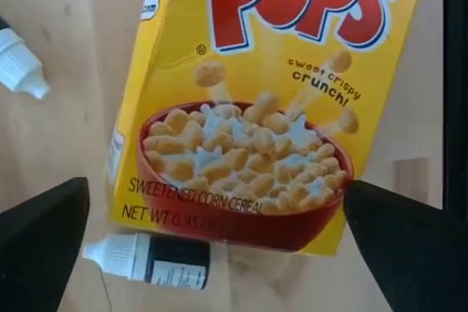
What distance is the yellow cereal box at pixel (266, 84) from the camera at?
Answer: 4.1 in
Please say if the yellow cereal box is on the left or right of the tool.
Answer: right
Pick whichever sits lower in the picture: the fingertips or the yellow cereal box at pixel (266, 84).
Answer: the fingertips
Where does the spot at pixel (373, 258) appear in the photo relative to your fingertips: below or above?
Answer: below
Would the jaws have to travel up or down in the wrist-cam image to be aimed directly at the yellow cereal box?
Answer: up
